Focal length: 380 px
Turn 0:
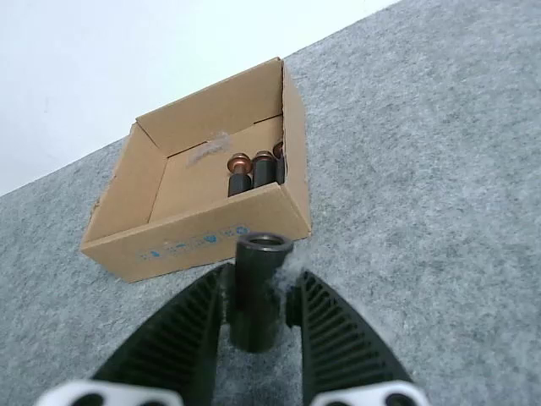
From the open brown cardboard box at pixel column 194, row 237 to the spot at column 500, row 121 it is 7.8 inches.
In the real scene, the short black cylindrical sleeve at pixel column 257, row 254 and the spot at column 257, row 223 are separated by 4.1 inches, point to point.
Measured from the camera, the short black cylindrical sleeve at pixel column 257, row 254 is 4.8 inches away.
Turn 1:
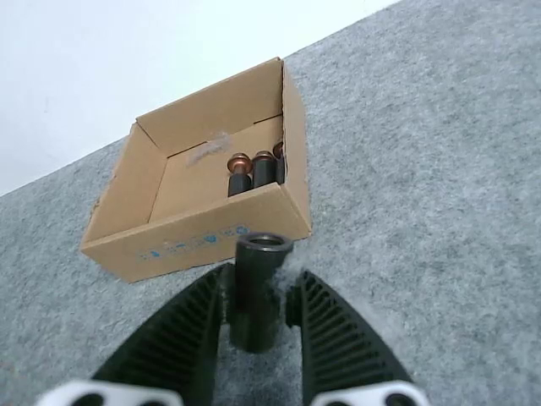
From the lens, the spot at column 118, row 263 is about 10.4 inches away.
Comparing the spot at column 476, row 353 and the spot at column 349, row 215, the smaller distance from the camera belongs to the spot at column 476, row 353.
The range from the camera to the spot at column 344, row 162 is 10.4 inches.
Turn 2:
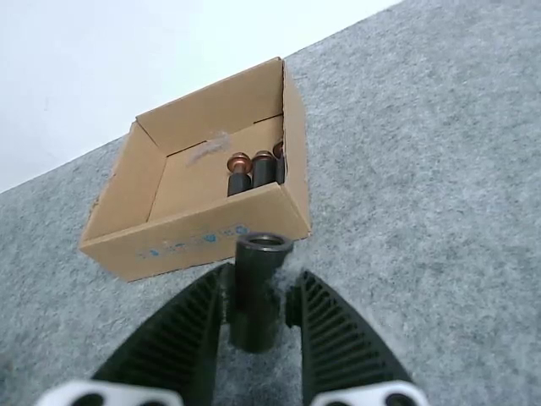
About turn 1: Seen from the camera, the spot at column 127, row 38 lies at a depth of 15.4 inches.
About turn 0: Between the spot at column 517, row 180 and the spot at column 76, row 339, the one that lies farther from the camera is the spot at column 76, row 339.
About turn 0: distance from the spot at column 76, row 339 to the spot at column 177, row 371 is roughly 9.2 inches
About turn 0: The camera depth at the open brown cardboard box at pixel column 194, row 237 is 9.5 inches.
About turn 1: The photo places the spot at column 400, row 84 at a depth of 11.5 inches.
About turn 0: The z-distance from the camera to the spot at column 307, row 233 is 9.2 inches.
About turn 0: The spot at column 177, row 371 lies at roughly 3.4 inches from the camera.
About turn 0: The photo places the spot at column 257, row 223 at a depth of 8.9 inches.
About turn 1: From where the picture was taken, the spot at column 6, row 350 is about 12.0 inches away.
